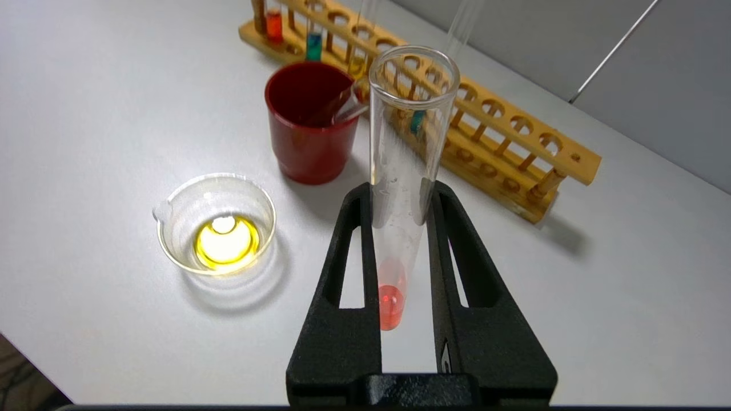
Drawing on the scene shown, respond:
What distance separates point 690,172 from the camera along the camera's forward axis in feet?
1.554

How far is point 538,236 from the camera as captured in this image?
1.264 feet

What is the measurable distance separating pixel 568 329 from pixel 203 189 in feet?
1.153

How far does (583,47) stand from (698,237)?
0.258 meters

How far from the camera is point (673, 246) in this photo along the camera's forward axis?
41.0cm

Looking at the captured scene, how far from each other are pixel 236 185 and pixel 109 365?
163 millimetres

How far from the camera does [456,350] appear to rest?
8.4cm

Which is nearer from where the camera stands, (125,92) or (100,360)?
(100,360)

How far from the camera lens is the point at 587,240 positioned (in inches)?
15.48

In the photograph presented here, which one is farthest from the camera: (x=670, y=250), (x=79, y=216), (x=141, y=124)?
(x=670, y=250)

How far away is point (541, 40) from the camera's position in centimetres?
47.2

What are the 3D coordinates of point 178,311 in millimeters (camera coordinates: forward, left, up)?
(290, 149, -80)

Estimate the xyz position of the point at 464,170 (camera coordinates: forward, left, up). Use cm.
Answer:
(39.6, -10.2, 4.2)

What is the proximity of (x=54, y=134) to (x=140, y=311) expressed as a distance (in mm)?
203

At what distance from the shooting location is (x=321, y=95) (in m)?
0.349

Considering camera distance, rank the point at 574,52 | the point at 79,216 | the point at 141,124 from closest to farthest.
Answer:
1. the point at 79,216
2. the point at 141,124
3. the point at 574,52

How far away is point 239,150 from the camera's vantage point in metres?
0.376

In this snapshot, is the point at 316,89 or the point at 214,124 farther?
the point at 214,124

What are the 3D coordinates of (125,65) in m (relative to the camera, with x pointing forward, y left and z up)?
(0.406, 0.267, 0.159)

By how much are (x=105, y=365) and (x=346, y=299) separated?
18.1 centimetres

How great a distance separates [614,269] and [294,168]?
339 millimetres

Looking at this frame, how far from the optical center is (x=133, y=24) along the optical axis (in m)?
0.441

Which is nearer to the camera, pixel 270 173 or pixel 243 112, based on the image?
pixel 270 173
